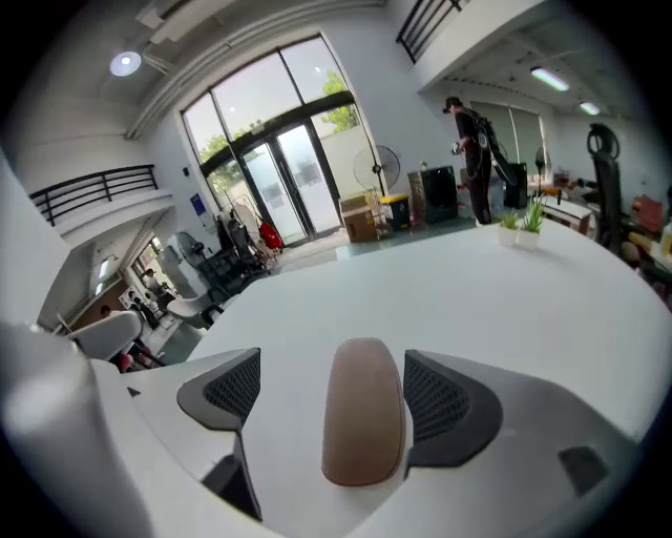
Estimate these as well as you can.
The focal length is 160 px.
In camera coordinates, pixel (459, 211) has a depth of 222 centimetres.
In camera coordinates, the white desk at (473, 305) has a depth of 21 centimetres.
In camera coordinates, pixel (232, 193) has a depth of 305 centimetres.
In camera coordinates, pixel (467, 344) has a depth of 17 centimetres.
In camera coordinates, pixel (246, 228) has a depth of 255 centimetres.
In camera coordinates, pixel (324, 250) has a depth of 286 centimetres.
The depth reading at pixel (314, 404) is 18 centimetres.
